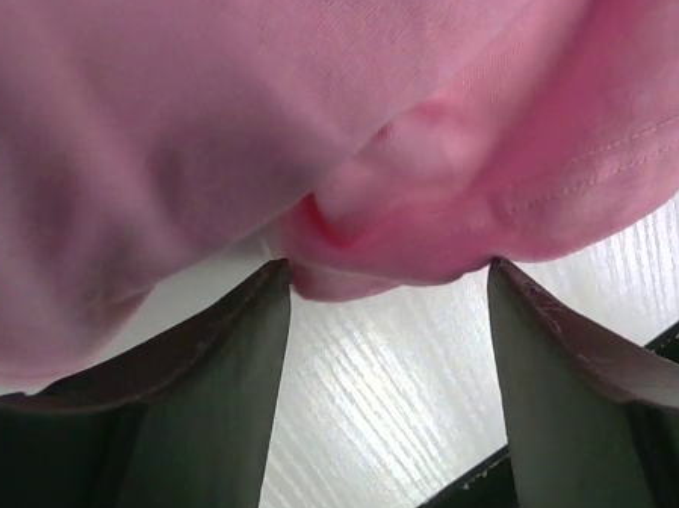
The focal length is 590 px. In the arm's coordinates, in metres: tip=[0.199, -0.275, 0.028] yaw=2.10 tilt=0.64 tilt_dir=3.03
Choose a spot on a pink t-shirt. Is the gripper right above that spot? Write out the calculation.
Pink t-shirt: at (415, 59)
Where the gripper would land: (387, 274)
Offset right in the image ≈ -0.001 m
Offset up in the image ≈ 0.056 m
Image right, in the arm's axes = (cos(yaw), sin(yaw)) = (cos(2.10), sin(2.10)) = (-0.505, 0.863)
Image up, in the arm's axes = (-sin(yaw), cos(yaw)) = (-0.863, -0.505)
Move = offset right × image right + offset up × image up = -0.001 × (-0.505, 0.863) + 0.056 × (-0.863, -0.505) = (-0.048, -0.029) m
Target = tip + move = (0.199, -0.275) + (-0.048, -0.029) = (0.151, -0.304) m
Distance to move = √((-0.048)² + (-0.029)²) = 0.056 m
Lined up (within 0.02 m)? 0.056 ≥ 0.02, so no
